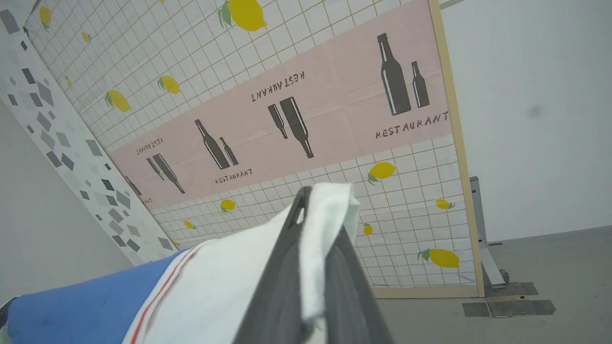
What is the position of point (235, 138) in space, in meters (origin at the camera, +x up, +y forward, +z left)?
(0.104, 0.770, 0.229)

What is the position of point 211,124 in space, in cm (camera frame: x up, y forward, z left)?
(15.1, 77.0, 31.1)

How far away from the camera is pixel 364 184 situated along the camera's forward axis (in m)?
0.712

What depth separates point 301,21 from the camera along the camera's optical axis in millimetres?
564

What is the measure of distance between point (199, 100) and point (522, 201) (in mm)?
1110

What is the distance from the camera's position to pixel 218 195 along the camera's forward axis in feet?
3.002

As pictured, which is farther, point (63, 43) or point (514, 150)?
point (63, 43)

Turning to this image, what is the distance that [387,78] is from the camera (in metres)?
0.569

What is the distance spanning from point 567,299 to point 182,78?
1.349 m

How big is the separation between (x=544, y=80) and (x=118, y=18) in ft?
4.067

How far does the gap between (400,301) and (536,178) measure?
2.055 feet

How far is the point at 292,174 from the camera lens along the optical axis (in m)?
0.772

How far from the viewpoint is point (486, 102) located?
674mm

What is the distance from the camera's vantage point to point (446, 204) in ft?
2.181

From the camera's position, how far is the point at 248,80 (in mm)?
668

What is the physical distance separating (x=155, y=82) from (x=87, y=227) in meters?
1.107

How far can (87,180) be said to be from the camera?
1149mm

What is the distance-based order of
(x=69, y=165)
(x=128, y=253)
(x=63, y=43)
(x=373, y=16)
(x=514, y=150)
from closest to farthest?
(x=373, y=16) < (x=514, y=150) < (x=63, y=43) < (x=69, y=165) < (x=128, y=253)

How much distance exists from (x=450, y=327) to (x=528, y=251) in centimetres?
40.9

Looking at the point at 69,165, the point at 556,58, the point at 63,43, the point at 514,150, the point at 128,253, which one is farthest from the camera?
the point at 128,253

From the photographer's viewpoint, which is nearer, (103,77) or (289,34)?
(289,34)

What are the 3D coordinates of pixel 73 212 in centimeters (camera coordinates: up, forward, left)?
(-23.4, 125.4, 128.9)

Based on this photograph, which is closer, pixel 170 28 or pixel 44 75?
pixel 170 28
